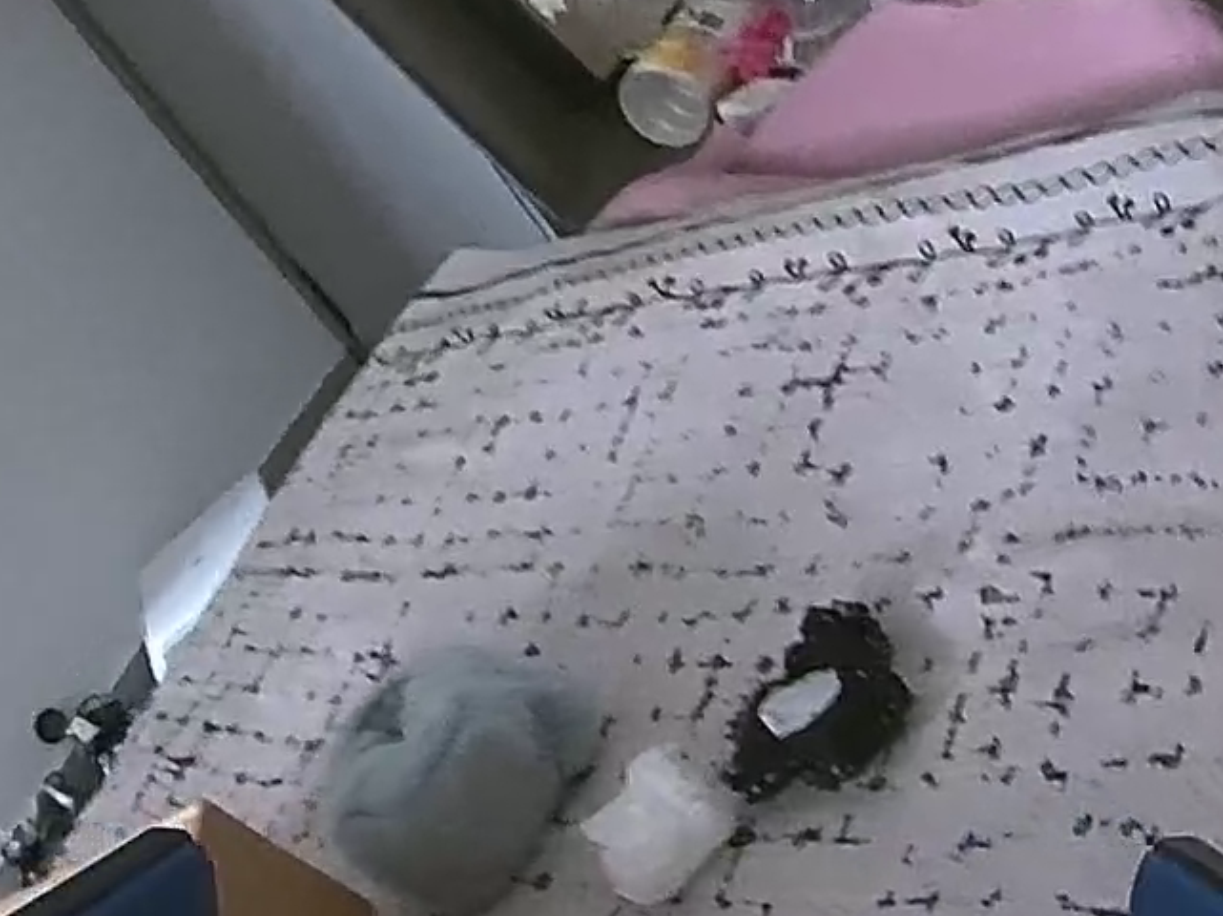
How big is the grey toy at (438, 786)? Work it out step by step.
Real size ≈ 8.7 cm
Endpoints: (379, 876), (523, 660)
Size in pixels = √((523 - 379)² + (876 - 660)²) = 260 px
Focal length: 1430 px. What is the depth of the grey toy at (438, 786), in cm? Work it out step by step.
Depth = focal length × real size / size in pixels = 1430 × 8.7 / 260 = 47.8 cm
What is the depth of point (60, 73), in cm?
157.6
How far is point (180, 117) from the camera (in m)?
1.680
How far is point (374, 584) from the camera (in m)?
0.641
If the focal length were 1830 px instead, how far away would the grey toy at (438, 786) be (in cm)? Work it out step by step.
Depth = focal length × real size / size in pixels = 1830 × 8.7 / 260 = 61.2 cm
